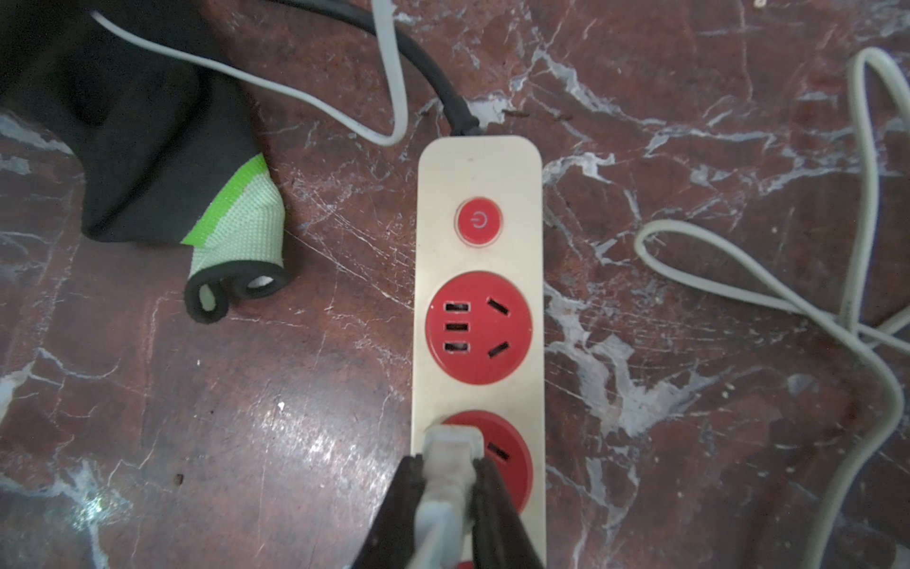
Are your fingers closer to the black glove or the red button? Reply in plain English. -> Among the black glove and the red button, the end effector's fingertips are closer to the red button.
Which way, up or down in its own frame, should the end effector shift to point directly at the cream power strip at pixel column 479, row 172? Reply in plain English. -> In gripper coordinates, the vertical direction toward the cream power strip at pixel column 479, row 172 is up.
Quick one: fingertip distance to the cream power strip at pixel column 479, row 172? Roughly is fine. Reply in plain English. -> Distance from the claw tips to the cream power strip is estimated at 9 centimetres.
